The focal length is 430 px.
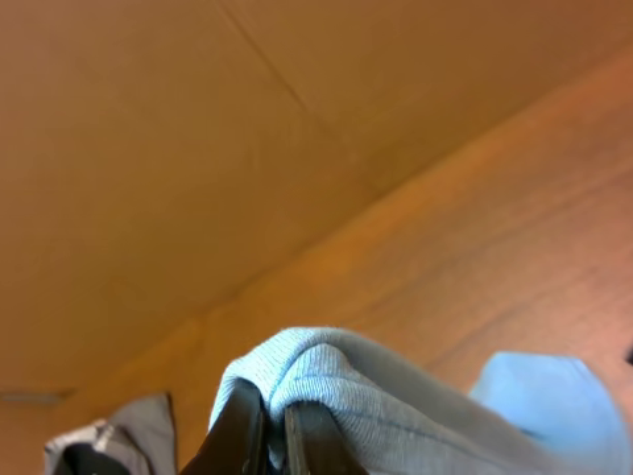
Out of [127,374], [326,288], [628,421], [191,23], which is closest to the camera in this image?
[191,23]

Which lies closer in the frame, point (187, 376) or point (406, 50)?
point (406, 50)

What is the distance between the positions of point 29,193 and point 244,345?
1.368 ft

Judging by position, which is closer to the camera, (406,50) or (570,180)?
(406,50)

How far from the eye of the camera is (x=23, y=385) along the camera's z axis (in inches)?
33.53

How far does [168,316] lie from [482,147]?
2.039 ft

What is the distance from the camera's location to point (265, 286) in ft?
2.539

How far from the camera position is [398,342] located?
59.8 centimetres

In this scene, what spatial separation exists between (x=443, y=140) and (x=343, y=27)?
0.264 metres

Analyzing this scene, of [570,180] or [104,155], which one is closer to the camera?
[104,155]

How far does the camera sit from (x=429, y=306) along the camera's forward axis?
596 mm

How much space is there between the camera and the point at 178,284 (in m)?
0.737

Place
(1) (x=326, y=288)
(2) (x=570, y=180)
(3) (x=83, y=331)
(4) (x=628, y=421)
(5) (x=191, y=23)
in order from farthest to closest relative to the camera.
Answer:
(3) (x=83, y=331)
(1) (x=326, y=288)
(2) (x=570, y=180)
(4) (x=628, y=421)
(5) (x=191, y=23)

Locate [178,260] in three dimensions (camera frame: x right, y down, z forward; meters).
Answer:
(-0.228, 0.038, 0.689)

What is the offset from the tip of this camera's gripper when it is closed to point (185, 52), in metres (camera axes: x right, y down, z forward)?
(-0.126, -0.227, 0.336)

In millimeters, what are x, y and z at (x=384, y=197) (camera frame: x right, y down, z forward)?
(109, -66, 717)

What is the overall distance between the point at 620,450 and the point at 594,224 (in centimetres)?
24.2

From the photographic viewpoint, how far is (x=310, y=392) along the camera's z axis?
80mm

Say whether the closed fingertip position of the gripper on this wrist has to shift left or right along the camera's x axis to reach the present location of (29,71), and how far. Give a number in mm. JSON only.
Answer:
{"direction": "left", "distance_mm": 267}

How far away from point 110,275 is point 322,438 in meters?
0.684

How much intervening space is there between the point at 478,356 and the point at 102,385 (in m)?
0.799

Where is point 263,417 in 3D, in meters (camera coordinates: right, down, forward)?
(-0.009, 0.031, 0.072)

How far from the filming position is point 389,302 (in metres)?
0.630

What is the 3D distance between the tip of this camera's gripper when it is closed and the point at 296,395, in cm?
1.9

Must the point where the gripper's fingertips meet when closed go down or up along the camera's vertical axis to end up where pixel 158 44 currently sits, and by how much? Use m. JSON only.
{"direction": "up", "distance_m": 0.229}

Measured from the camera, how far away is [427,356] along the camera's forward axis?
569 millimetres

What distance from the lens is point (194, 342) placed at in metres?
0.816
